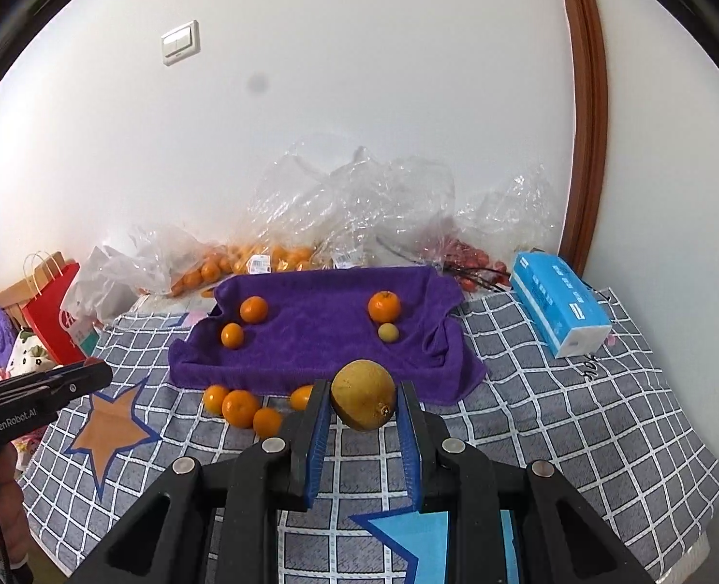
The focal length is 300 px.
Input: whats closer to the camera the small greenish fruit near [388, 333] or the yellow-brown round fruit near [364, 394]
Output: The yellow-brown round fruit is closest.
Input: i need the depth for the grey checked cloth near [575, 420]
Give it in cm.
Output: I'd estimate 22.9 cm.
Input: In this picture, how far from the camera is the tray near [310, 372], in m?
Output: I'd say 0.294 m.
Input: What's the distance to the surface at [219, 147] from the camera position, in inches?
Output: Estimated at 19.5 in.
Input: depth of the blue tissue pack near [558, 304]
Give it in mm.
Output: Roughly 302 mm from the viewpoint.
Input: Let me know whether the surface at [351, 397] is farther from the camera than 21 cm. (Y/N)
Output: N
